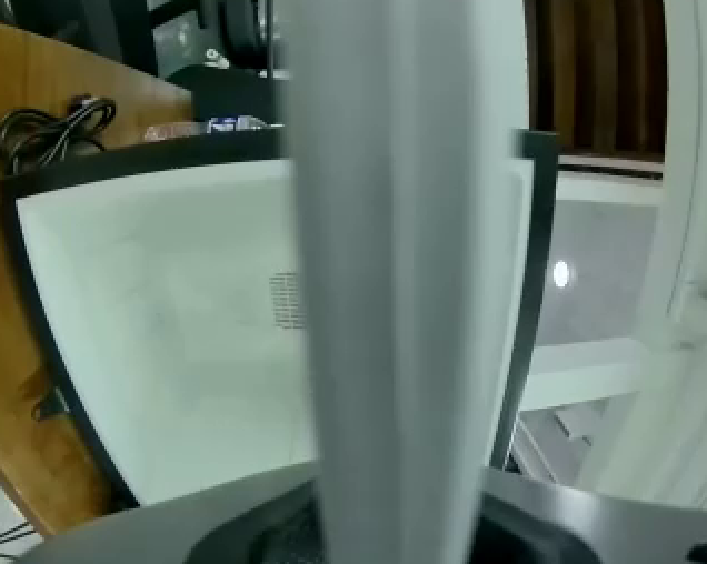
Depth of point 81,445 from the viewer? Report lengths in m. Depth: 0.31 m.
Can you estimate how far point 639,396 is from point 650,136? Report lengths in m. It's about 1.54 m.
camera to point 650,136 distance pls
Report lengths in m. That's 1.45 m.
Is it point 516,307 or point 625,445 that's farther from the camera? Point 625,445 is deeper.
